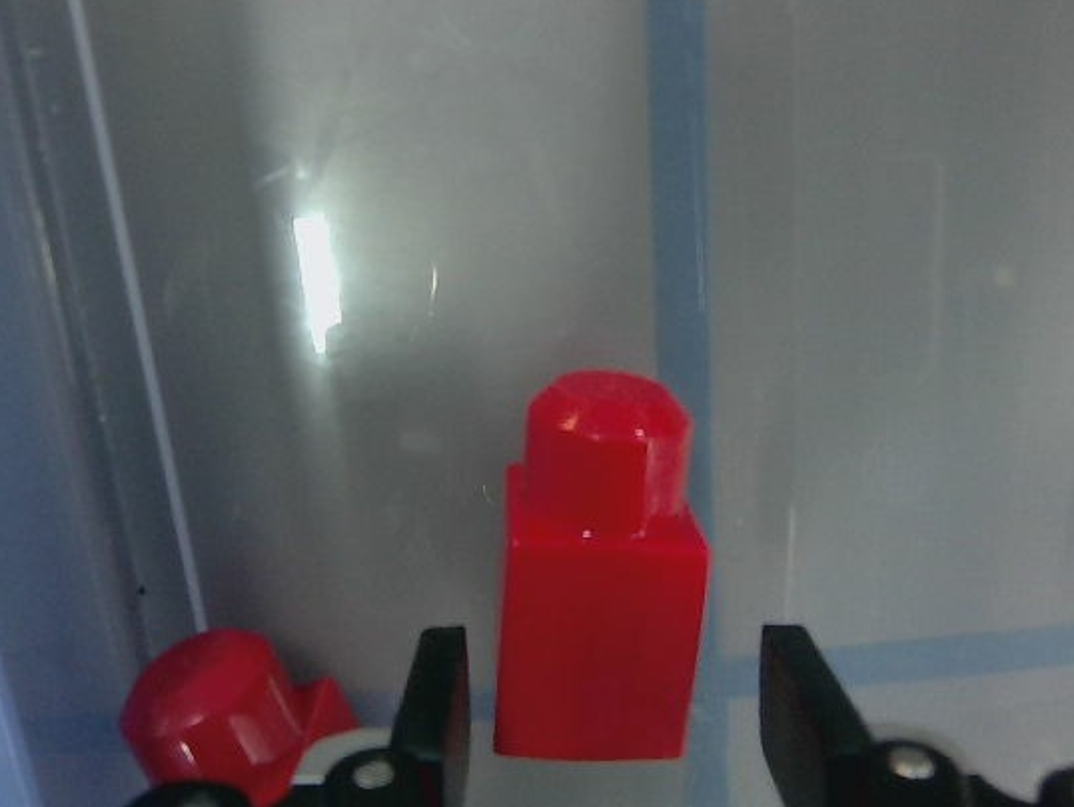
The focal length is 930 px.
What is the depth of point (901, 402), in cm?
17.3
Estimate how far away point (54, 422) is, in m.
0.157
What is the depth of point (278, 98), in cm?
15.2
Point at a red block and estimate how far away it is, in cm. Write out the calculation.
Location: (607, 552)
Edge pixels: (596, 759), (615, 372)
Size in the image = √((615 - 596)² + (759 - 372)²) = 387 px
True size ≈ 6.0 cm
Depth = focal length · true size / size in the image = 930 · 6.0 / 387 = 14.4 cm
